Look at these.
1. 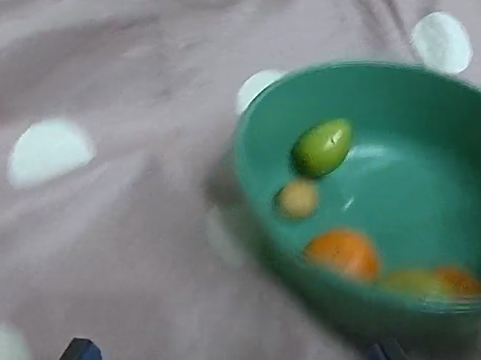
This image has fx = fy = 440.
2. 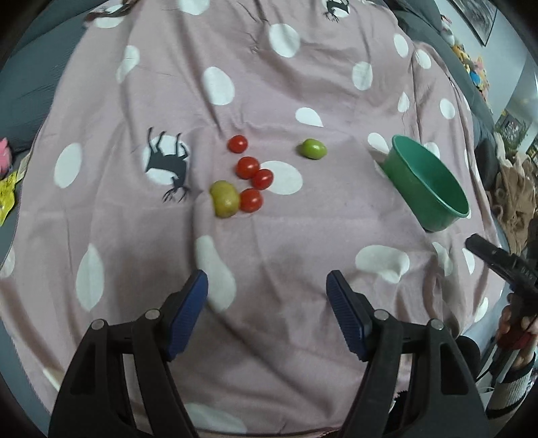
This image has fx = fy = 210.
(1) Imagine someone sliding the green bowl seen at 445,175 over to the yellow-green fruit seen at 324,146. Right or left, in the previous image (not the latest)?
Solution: left
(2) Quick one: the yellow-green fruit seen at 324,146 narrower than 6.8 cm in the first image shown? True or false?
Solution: true
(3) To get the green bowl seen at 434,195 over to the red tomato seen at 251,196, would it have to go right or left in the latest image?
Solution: left
